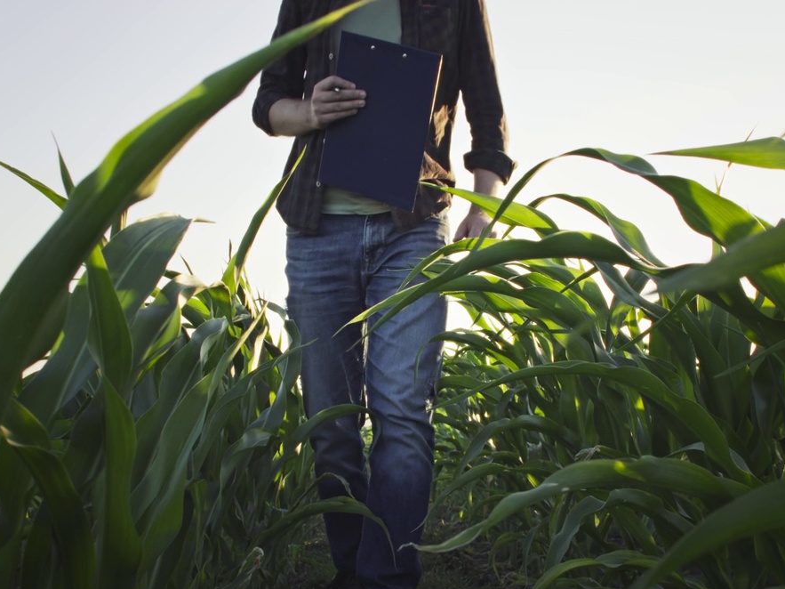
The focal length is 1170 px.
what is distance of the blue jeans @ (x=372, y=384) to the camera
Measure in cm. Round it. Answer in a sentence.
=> The blue jeans @ (x=372, y=384) sits 285 cm from the camera.
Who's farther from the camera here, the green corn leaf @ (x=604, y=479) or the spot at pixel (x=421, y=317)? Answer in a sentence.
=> When the green corn leaf @ (x=604, y=479) and the spot at pixel (x=421, y=317) are compared by camera distance, the farther is the spot at pixel (x=421, y=317).
